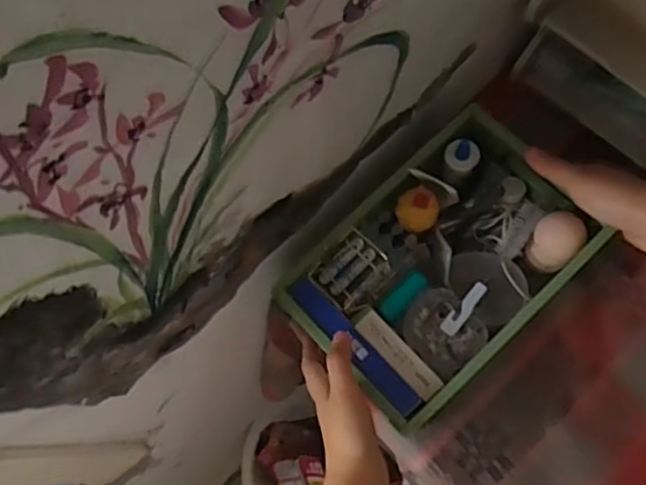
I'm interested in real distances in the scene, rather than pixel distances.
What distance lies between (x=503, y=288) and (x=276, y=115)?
0.910 feet

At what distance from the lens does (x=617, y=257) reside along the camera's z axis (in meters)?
0.596

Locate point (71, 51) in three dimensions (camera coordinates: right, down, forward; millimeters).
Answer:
(-94, -72, 234)

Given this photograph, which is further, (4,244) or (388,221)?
(388,221)

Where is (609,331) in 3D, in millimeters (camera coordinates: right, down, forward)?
(266, 83, 580)

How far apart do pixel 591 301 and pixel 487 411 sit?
14.4 centimetres

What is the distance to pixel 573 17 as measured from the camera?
55.0cm

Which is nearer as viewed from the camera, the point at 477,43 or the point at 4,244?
the point at 4,244

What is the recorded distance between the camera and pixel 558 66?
0.637 m

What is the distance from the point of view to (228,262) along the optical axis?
1.595ft

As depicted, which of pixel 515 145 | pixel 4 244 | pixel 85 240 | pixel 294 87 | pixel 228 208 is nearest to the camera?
pixel 4 244

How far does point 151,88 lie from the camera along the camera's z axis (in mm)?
284

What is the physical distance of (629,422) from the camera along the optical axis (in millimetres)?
554

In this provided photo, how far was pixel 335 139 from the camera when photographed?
0.478 metres

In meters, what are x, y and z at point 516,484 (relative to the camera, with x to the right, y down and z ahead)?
(0.173, 0.216, 0.557)

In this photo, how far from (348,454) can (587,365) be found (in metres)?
0.255

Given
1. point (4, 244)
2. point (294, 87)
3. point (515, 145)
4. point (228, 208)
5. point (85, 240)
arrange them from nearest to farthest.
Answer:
point (4, 244) < point (85, 240) < point (294, 87) < point (228, 208) < point (515, 145)

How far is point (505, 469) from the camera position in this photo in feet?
1.845

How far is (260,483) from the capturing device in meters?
1.022

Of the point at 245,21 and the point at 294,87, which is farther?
the point at 294,87

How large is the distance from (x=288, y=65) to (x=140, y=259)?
5.82 inches

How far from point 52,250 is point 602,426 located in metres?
0.484

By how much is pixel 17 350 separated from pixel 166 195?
118 mm
